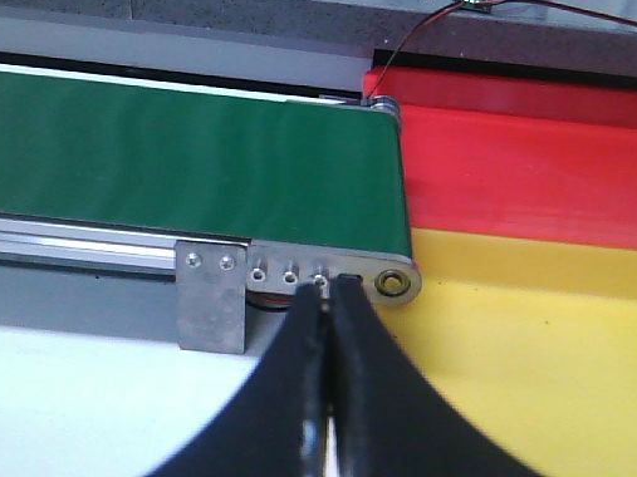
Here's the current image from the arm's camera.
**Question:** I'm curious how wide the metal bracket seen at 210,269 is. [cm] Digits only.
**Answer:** 3.2

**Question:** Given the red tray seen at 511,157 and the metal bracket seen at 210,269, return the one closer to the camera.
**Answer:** metal bracket

